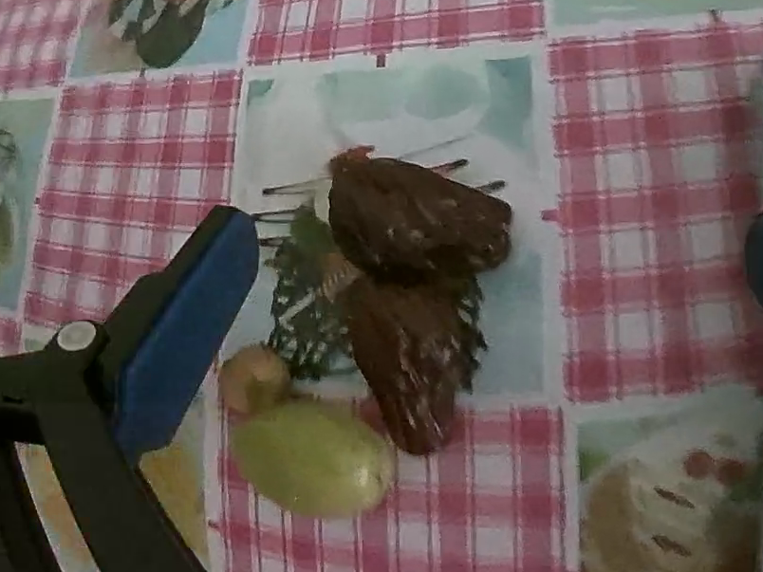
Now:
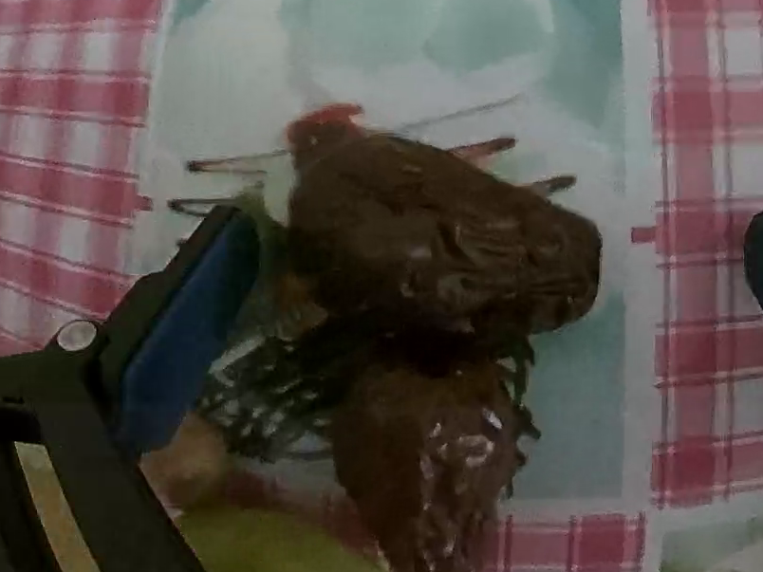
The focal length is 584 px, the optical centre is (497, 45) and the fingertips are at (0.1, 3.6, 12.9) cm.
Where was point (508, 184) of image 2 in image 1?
[455, 182]
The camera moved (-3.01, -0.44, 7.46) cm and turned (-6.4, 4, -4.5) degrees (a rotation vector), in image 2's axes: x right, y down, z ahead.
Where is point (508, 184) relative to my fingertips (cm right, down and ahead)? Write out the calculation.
In image 1: (455, 182)
Lens distortion: small
Without the rotation = (455, 182) rotated by (6.4, -4, 4.5) degrees = (407, 110)
Shift in x = 407 - 508 = -101 px
Pixels from centre = 407 - 497 = -90 px
Depth = (focal length * move right - pixels from centre * move ahead) / shift = (584 * (-3.01) - (-90) * 7.46) / (-101) = (-1757.84 - (-671.4)) / (-101) = -1086.44 / (-101) = 10.8 cm
Right of the camera = (x - centre x) * depth / focal length = (508 - 497) * 10.8 / 584 = 0.2 cm
Down from the camera = (y - centre y) * depth / focal length = (184 - 45) * 10.8 / 584 = 2.6 cm
From the fingertips = (right, down, depth) - fingertips = (0.2, 2.6, 10.8) - (0.1, 3.6, 12.9) = (0.1, -1.0, -2.1) cm
Would closing now pinch that exact spot? maybe
